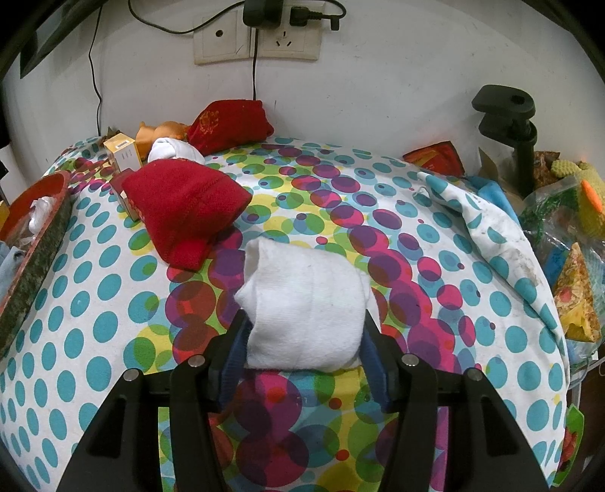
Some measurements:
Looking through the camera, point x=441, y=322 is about 13.0 centimeters away.
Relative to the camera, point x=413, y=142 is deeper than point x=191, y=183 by 12.5 centimeters.
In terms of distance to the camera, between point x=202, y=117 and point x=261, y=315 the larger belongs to point x=202, y=117.
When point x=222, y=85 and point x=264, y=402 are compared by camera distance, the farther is point x=222, y=85.
